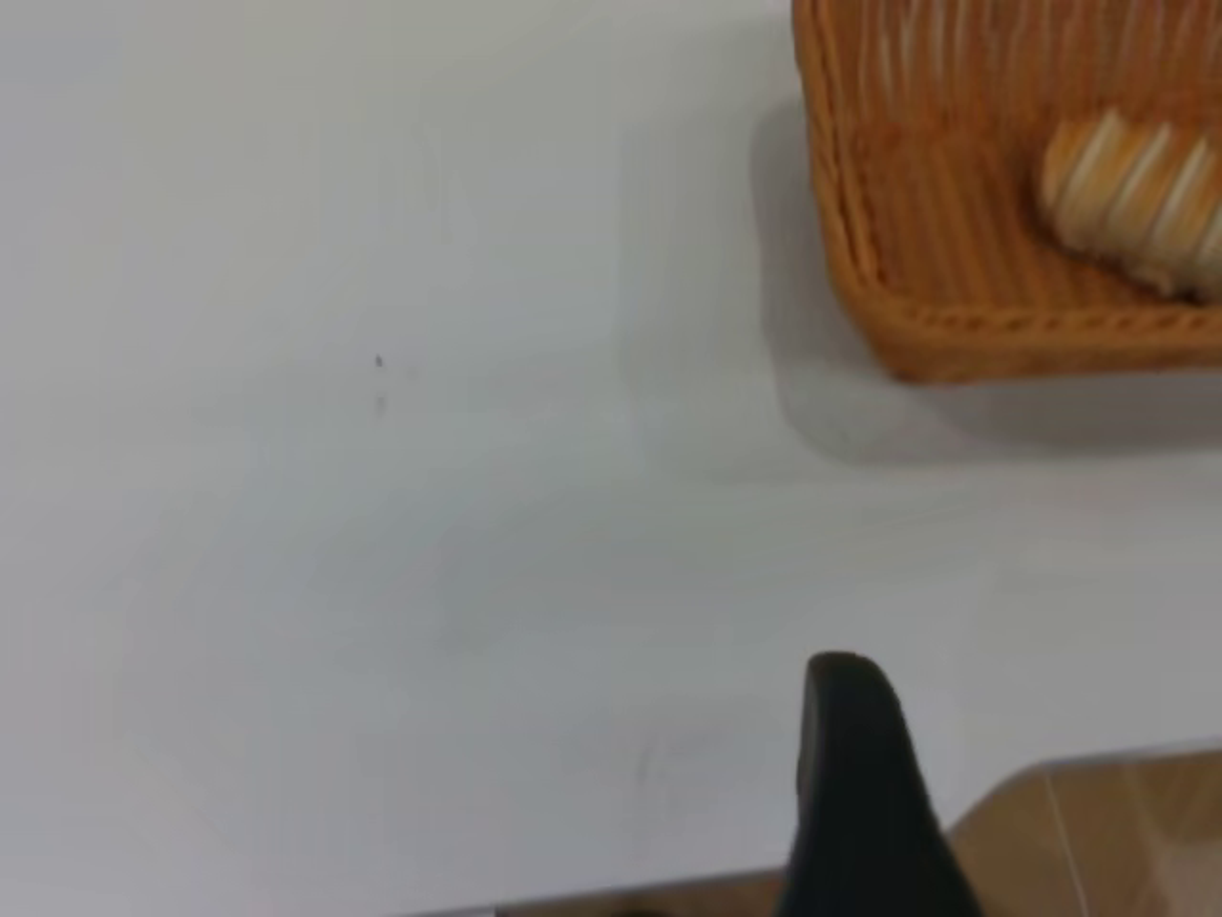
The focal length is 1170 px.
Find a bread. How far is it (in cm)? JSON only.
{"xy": [1137, 184], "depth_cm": 47.6}
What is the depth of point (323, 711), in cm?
45.0
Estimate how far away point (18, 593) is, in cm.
47.5
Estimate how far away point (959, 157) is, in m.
0.543
